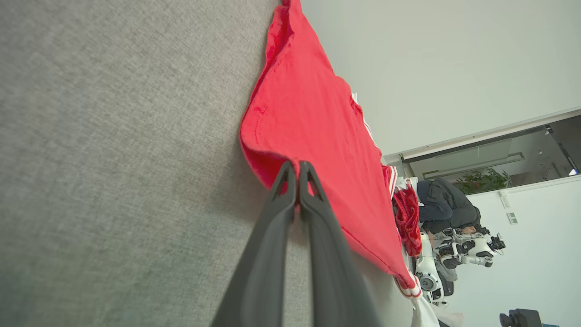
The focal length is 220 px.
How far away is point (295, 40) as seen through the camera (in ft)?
0.788

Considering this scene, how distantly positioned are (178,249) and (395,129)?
1102mm

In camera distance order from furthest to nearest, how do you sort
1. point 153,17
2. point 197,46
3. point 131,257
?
point 197,46 > point 153,17 > point 131,257

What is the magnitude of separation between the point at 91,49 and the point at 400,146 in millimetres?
1247

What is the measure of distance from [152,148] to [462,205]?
8.532 ft

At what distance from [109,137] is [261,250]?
0.086m

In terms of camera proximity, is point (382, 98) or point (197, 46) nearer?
point (197, 46)

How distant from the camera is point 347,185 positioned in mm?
253

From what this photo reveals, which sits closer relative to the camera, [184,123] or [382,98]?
[184,123]

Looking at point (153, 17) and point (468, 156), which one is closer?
point (153, 17)

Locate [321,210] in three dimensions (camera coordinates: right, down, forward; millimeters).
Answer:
(10, 20, 78)

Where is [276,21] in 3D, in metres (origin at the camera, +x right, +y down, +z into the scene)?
(-0.017, -0.145, 0.239)

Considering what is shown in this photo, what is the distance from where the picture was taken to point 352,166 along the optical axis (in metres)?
0.289

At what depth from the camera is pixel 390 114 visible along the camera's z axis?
0.972 metres

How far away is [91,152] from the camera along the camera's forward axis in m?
0.089

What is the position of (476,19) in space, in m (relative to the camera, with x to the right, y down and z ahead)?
(0.551, -0.404, 0.638)

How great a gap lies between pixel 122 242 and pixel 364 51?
0.811m

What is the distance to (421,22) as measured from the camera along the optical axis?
2.143 feet

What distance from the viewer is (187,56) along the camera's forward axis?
0.448ft

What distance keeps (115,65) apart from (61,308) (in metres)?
0.104

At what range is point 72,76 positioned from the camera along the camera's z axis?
0.088m

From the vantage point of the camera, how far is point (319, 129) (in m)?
0.236

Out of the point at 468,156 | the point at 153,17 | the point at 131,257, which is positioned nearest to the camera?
the point at 131,257
